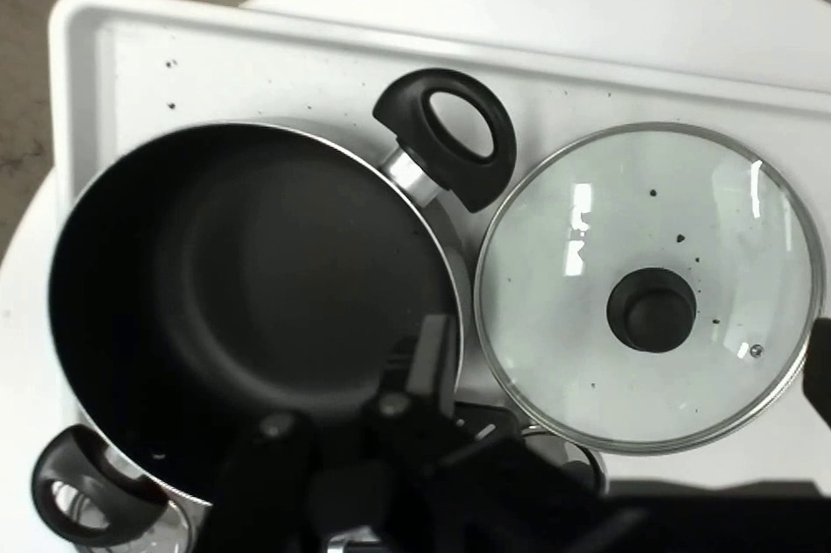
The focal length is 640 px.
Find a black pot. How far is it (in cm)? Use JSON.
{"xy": [287, 256], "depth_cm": 50.3}
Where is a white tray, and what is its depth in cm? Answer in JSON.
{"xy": [734, 95], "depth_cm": 43.1}
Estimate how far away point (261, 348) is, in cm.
52.2
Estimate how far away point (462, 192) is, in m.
0.39
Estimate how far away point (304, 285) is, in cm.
50.7
